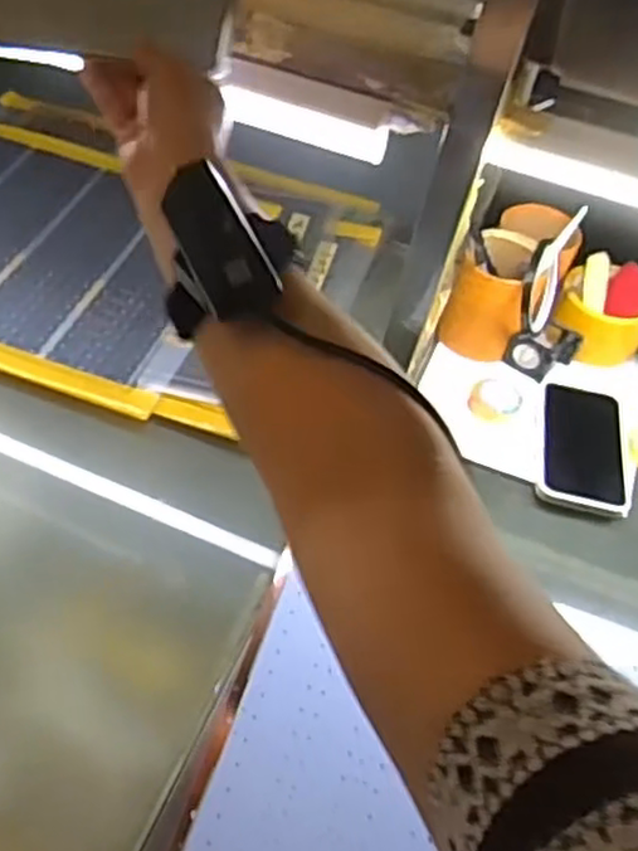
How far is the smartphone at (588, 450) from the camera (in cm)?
75.4
